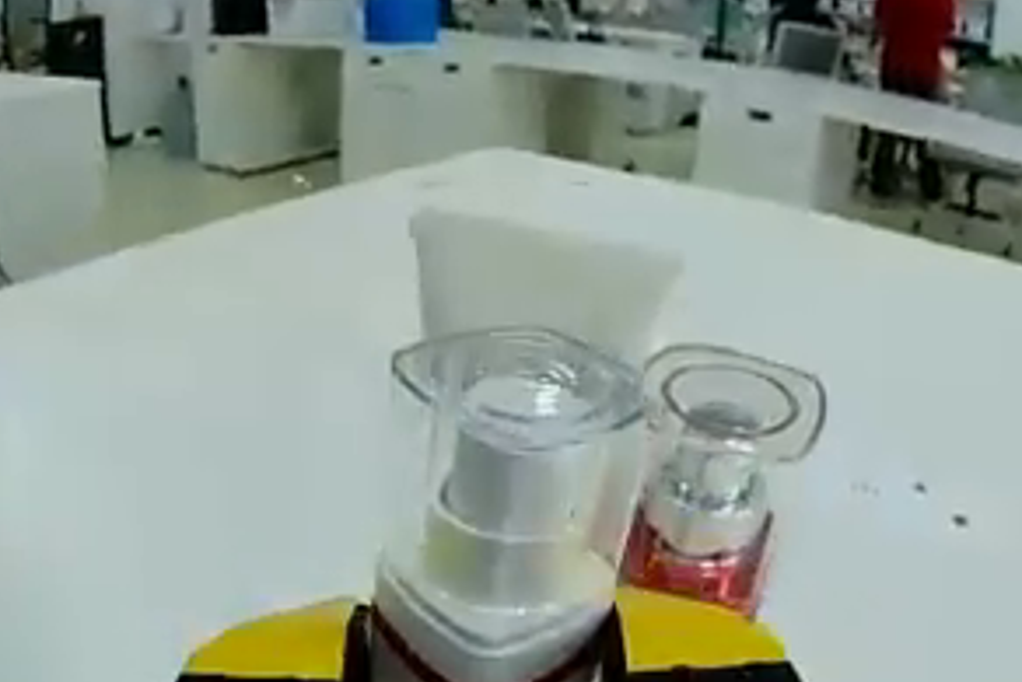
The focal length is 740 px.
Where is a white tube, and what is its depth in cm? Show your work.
Pixel: (537, 281)
Endpoints: (418, 269), (664, 304)
Size in pixels = √((664 − 418)² + (304 − 269)²) = 248 px
Real size ≈ 5.5 cm
Depth = focal length × real size ÷ size in pixels = 740 × 5.5 ÷ 248 = 16.4 cm
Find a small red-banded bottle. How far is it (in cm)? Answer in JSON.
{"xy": [712, 484], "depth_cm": 13.5}
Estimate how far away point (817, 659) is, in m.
0.26
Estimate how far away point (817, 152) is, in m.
2.06
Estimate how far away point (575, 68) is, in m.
2.63
